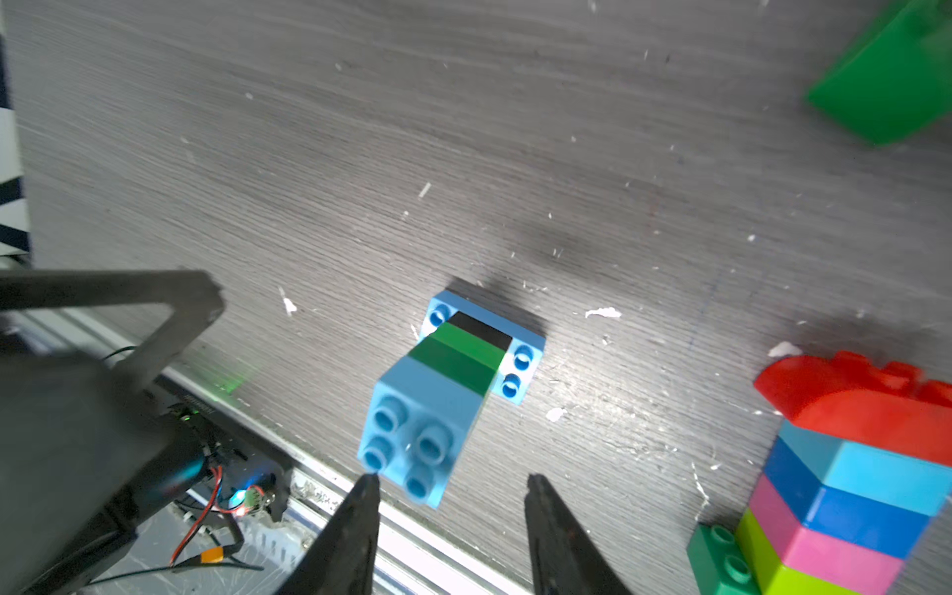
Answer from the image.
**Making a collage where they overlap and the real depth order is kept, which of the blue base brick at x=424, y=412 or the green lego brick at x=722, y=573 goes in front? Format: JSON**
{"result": "the blue base brick"}

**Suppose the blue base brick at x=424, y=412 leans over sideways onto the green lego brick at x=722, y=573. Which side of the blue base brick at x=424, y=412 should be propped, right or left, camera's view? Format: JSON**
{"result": "right"}

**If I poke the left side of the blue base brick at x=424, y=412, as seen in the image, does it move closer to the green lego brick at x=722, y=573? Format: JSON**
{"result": "yes"}

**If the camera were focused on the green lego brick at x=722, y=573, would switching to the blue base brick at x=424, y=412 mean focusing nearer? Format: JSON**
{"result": "yes"}

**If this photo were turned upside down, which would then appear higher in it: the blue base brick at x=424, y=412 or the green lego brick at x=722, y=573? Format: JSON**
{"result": "the green lego brick"}

